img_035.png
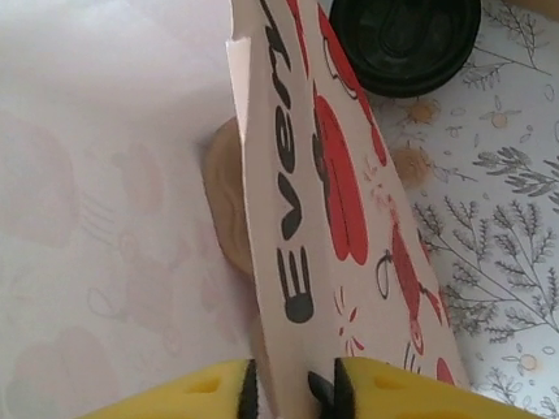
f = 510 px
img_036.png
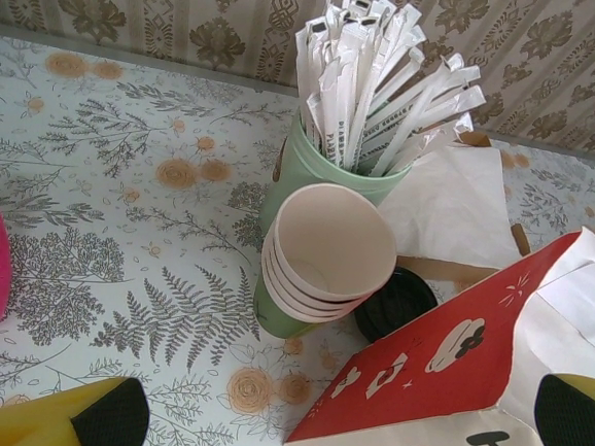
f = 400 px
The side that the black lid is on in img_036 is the right.
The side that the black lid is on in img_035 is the right.
